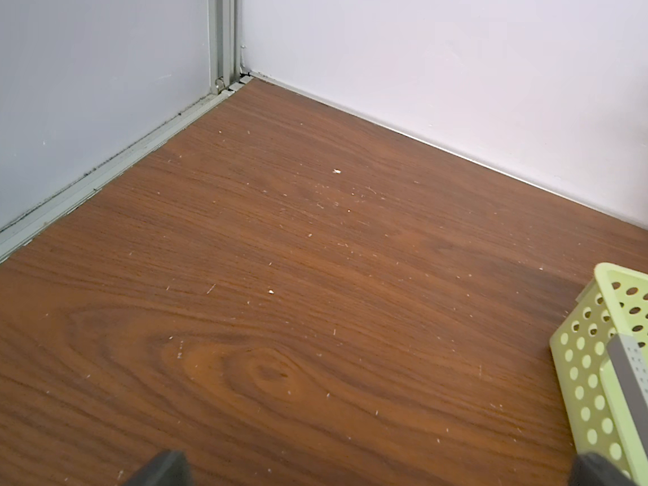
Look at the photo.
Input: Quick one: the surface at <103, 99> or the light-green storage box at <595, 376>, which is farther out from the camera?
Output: The surface at <103, 99> lies farther out.
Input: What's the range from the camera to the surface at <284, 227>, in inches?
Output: Roughly 13.9 in.
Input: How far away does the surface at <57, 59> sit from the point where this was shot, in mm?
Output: It's about 354 mm away.
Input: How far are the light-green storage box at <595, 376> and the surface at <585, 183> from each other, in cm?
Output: The distance is about 35.7 cm.
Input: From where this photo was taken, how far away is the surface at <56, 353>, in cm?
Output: 24.7 cm from the camera.
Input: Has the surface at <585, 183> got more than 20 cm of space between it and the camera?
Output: yes
